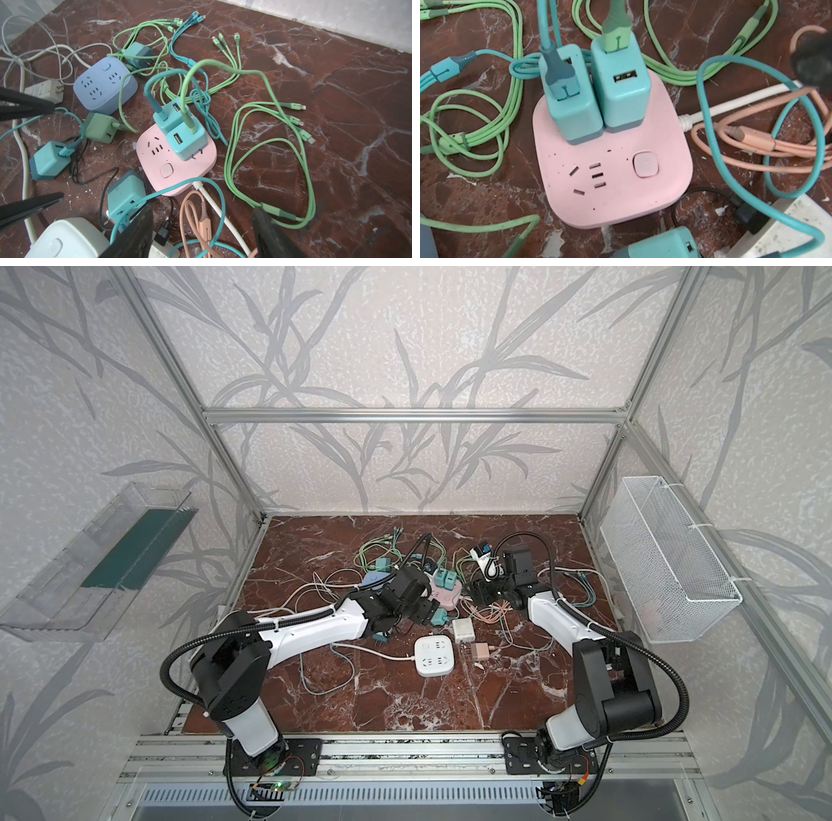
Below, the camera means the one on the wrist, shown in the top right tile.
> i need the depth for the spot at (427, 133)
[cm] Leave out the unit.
22.4
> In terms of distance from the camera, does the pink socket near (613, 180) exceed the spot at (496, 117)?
No
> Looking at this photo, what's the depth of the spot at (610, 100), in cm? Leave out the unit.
15.6
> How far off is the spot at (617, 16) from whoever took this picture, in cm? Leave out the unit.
14.1
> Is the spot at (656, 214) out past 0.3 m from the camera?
No
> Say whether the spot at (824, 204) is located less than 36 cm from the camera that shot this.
Yes
